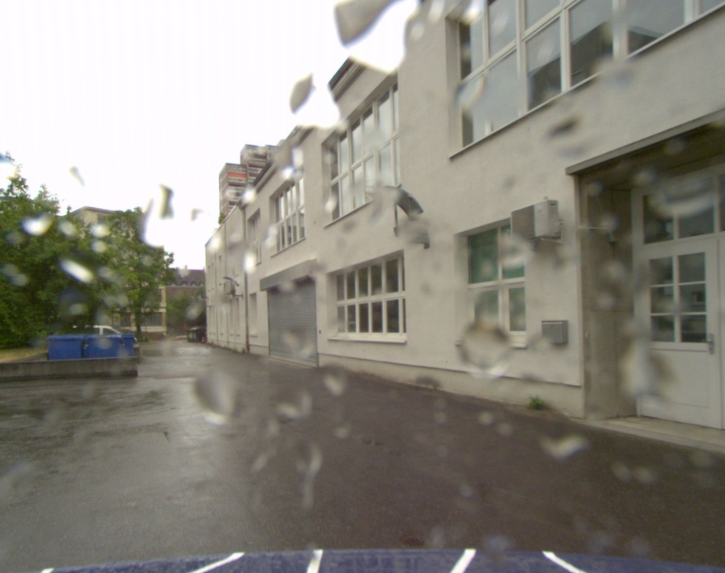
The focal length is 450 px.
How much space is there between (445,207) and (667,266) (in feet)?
12.9

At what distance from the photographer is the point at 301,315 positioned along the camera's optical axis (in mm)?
17024

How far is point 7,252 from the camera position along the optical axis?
1766cm

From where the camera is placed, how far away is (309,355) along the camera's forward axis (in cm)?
1629

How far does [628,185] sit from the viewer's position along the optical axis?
637 cm

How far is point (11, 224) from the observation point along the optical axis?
70.6ft

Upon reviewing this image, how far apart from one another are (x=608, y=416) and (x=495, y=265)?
3.45 meters

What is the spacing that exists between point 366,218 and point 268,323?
10775 millimetres

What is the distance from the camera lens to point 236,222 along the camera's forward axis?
27.7m

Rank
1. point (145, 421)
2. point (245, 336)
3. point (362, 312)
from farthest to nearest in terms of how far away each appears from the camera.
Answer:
point (245, 336) > point (362, 312) > point (145, 421)

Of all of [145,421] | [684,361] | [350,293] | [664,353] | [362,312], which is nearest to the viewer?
[684,361]

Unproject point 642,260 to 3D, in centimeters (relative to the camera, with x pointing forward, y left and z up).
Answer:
(673, -382, 33)

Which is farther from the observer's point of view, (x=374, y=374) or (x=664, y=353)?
(x=374, y=374)

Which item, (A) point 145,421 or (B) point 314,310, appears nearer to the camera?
(A) point 145,421

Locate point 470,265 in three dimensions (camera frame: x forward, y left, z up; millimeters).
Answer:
(9124, -2052, 381)

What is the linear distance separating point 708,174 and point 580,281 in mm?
1775

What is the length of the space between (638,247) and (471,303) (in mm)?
3025

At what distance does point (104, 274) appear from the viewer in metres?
21.0

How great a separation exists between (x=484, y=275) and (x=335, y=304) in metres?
6.67

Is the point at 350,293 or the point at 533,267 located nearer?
the point at 533,267

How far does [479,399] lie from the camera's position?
828 cm

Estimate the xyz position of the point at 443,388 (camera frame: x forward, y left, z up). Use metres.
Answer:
(9.26, -1.60, -2.10)

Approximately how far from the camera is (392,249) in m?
11.1
